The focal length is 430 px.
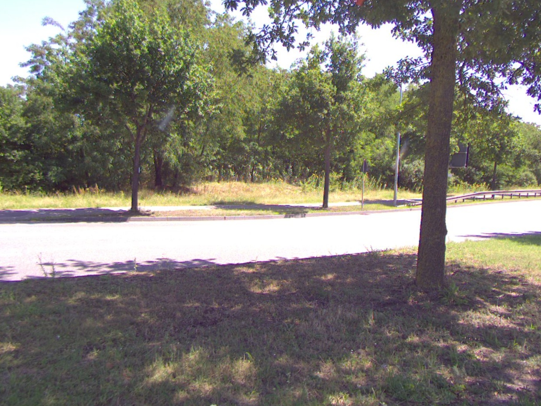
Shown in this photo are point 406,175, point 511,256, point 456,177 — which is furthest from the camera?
point 456,177

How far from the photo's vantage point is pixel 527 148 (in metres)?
44.9

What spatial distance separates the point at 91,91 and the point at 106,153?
10.0m

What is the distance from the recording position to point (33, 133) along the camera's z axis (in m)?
24.1

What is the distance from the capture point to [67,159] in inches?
971

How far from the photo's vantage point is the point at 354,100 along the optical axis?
70.9 ft

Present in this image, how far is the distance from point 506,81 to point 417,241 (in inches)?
109

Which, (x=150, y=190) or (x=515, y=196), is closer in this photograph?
(x=150, y=190)

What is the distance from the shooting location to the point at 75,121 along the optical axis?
23890mm

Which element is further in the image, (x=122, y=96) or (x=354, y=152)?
(x=354, y=152)

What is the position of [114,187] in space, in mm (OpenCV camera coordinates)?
(-10083, -938, 26771)

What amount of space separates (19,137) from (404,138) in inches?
954

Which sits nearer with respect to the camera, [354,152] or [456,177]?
[354,152]

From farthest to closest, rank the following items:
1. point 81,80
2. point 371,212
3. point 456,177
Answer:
point 456,177
point 371,212
point 81,80

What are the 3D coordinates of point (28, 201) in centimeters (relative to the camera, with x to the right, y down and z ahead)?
(-1116, -3, 1888)

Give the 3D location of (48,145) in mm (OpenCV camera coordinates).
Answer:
(-13493, -3349, 24888)

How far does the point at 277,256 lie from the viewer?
28.1ft

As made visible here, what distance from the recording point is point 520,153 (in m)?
47.1

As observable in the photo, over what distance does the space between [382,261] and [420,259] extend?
213cm

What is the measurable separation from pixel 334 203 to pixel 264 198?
13.8 feet

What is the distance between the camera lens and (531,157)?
4729 cm

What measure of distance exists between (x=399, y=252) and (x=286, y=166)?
40.8m

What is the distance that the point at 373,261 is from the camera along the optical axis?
294 inches
